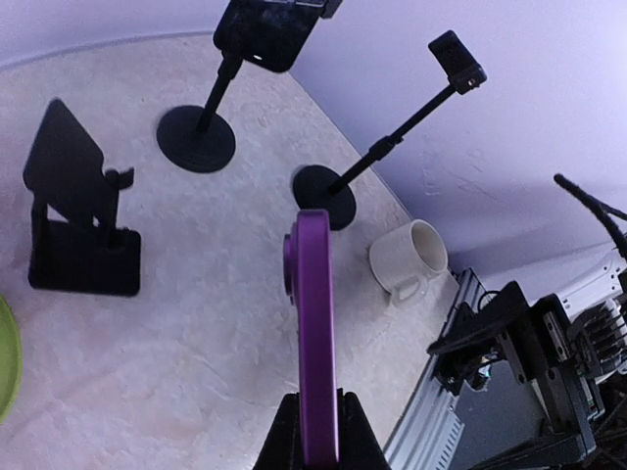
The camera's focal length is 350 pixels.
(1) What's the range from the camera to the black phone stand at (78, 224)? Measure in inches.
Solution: 7.1 in.
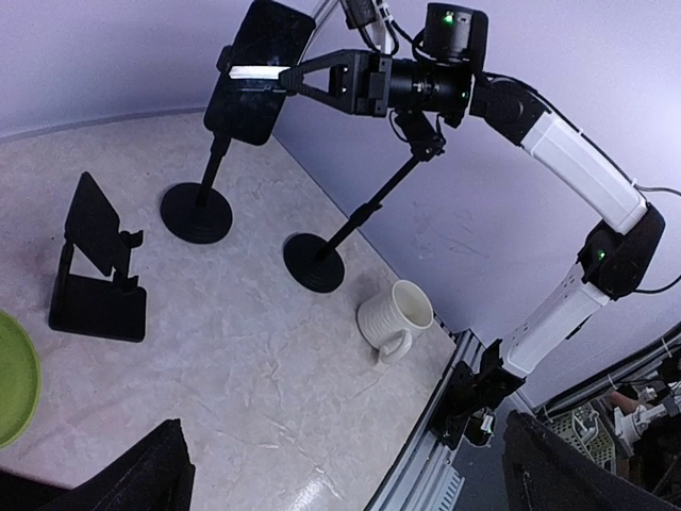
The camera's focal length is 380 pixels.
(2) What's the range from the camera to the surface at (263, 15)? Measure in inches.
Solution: 12.1 in.
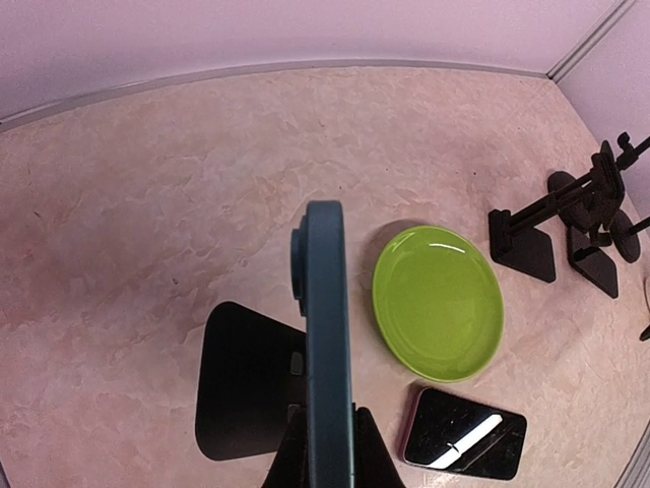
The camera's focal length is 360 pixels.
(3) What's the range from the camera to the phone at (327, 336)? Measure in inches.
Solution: 2.6 in.
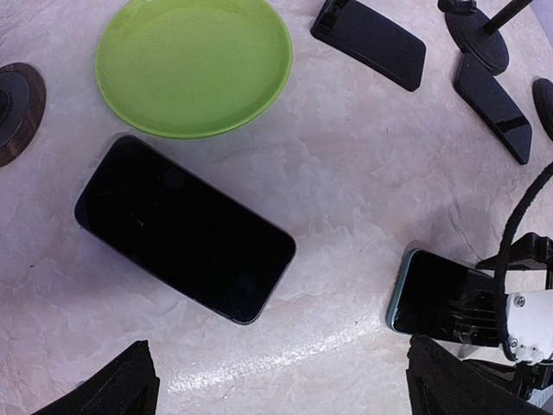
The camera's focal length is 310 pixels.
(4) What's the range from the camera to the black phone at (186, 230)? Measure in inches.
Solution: 7.6 in.
